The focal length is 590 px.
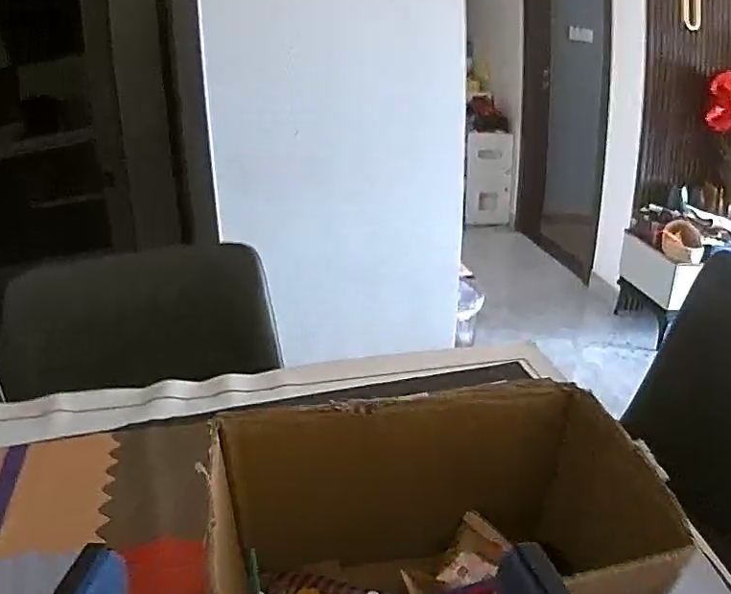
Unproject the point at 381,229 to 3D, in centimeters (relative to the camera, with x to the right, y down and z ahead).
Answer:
(4.0, -16.6, 145.1)

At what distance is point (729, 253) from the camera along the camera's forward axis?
2.447 ft

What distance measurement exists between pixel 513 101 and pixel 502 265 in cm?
111.0

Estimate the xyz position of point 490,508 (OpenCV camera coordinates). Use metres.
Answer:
(0.091, 0.147, 0.394)

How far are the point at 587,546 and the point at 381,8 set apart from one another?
1.214m

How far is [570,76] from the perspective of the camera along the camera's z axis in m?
3.198

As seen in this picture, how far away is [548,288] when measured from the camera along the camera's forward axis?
284.8 centimetres

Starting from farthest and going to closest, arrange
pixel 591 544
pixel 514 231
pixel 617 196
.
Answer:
1. pixel 514 231
2. pixel 617 196
3. pixel 591 544

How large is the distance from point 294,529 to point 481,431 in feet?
0.457

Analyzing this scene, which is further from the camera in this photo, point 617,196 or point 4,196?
point 617,196

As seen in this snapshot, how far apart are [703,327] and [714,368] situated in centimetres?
6.0

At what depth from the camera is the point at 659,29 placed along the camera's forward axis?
209.1cm

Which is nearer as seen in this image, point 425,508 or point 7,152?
point 425,508

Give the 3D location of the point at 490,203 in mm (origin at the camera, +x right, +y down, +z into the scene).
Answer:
(790, -600, 3657)

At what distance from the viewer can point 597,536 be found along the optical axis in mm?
333

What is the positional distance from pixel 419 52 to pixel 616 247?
1676 millimetres

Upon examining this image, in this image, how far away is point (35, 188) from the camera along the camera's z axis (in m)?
1.620

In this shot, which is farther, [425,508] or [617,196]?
[617,196]

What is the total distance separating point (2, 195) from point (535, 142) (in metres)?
2.935

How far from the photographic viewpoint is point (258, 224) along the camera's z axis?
54.07 inches

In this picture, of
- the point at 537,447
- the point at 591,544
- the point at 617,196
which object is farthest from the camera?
the point at 617,196

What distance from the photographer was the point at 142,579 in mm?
384

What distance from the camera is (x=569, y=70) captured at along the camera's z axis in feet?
10.483
